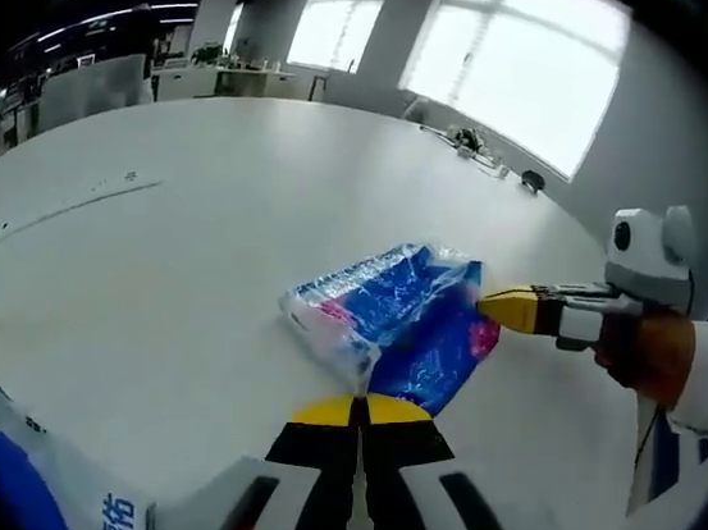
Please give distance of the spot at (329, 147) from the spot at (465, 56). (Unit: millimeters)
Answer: Approx. 2190 mm
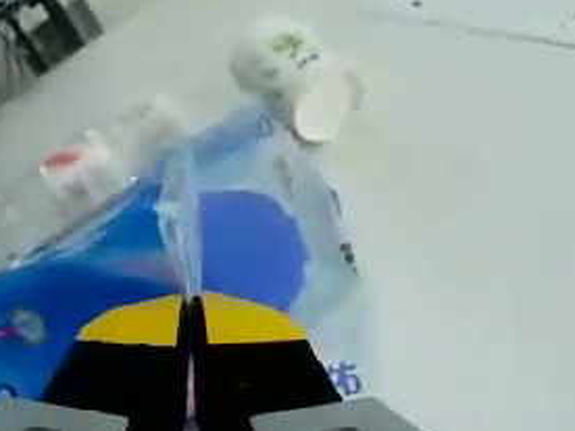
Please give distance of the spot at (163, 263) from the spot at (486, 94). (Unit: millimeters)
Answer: Approx. 237 mm
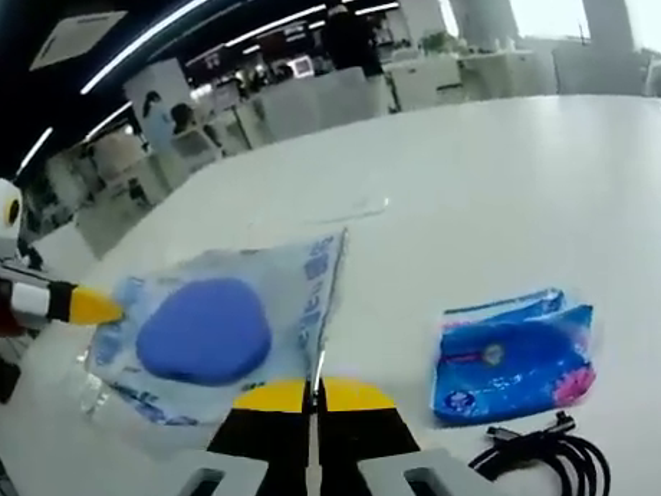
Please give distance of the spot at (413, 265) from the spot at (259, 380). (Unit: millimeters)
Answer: Approx. 230 mm
